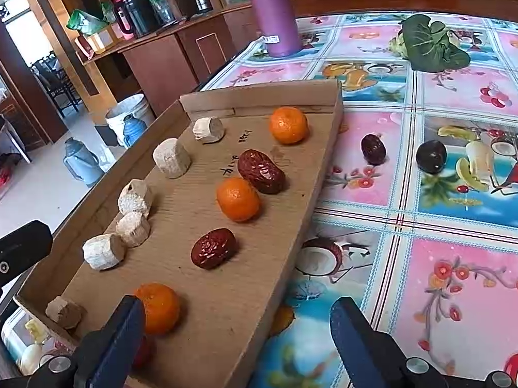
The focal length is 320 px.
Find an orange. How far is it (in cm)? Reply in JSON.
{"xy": [162, 303], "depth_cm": 18.4}
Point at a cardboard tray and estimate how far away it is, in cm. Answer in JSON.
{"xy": [199, 371], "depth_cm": 16.7}
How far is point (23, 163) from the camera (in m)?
3.271
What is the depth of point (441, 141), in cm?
23.1
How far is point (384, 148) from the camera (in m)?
0.231
